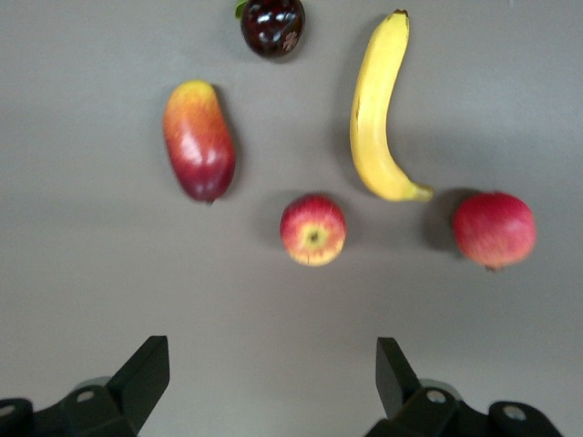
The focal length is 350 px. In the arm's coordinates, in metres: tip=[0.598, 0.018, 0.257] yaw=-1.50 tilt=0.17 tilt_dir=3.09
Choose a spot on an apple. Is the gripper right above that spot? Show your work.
Apple: at (312, 229)
Going straight down, the gripper lands at: (288, 234)
Offset right in the picture ≈ 0.025 m
Offset up in the picture ≈ 0.004 m
Picture right, in the arm's axes = (cos(yaw), sin(yaw)) = (cos(-1.50), sin(-1.50)) = (0.071, -0.997)
Picture up, in the arm's axes = (-sin(yaw), cos(yaw)) = (0.997, 0.071)
Move = offset right × picture right + offset up × picture up = 0.025 × (0.071, -0.997) + 0.004 × (0.997, 0.071) = (0.006, -0.025) m
Target = tip + move = (0.598, 0.018) + (0.006, -0.025) = (0.604, -0.007) m
Length of the move = √(0.006² + (-0.025)²) = 0.026 m
Lined up (within 0.02 m)? 0.026 ≥ 0.02, so no
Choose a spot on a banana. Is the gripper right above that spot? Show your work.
Banana: at (377, 114)
Going straight down, the gripper lands at: (288, 234)
Offset right in the picture ≈ 0.089 m
Offset up in the picture ≈ 0.115 m
Picture right, in the arm's axes = (cos(yaw), sin(yaw)) = (cos(-1.50), sin(-1.50)) = (0.071, -0.997)
Picture up, in the arm's axes = (-sin(yaw), cos(yaw)) = (0.997, 0.071)
Move = offset right × picture right + offset up × picture up = 0.089 × (0.071, -0.997) + 0.115 × (0.997, 0.071) = (0.121, -0.081) m
Target = tip + move = (0.598, 0.018) + (0.121, -0.081) = (0.719, -0.063) m
Length of the move = √(0.121² + (-0.081)²) = 0.146 m
Lined up (within 0.02 m)? 0.146 ≥ 0.02, so no
